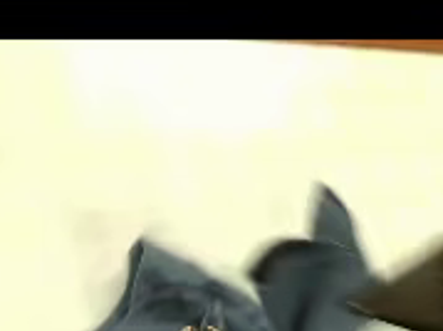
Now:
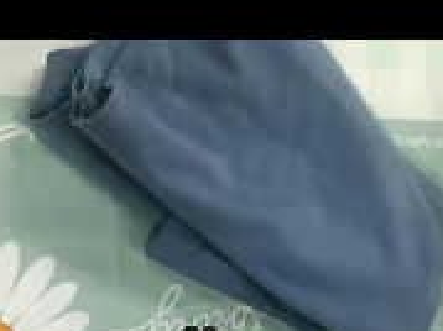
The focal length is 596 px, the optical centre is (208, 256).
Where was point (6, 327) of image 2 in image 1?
out of view
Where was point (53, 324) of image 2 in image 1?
out of view
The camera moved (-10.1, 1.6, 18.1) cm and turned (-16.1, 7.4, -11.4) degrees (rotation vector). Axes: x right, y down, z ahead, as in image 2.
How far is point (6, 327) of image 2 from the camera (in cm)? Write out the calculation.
In image 1: out of view, so can't triangulate
Estimated depth: about 30.6 cm
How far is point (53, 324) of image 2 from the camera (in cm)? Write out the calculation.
In image 1: out of view, so can't triangulate
Estimated depth: about 32.1 cm
